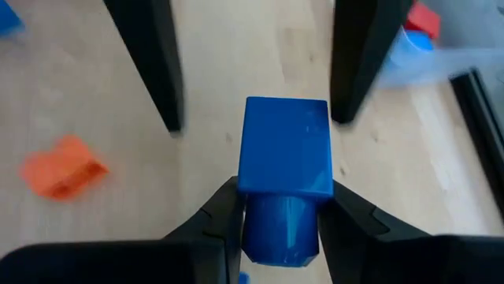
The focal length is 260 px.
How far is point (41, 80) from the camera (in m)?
0.175
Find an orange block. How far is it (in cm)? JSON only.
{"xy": [60, 170], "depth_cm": 13.5}
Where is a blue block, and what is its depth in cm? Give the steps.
Pixel: (286, 168)
Edge pixels: (242, 143), (330, 149)
Span in pixels = sqrt((330 - 242)^2 + (149 - 143)^2) = 88 px
True span: about 2.9 cm
Depth = focal length * true span / span in pixels = 260 * 2.9 / 88 = 8.6 cm
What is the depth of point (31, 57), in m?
0.178
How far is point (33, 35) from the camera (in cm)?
18.3
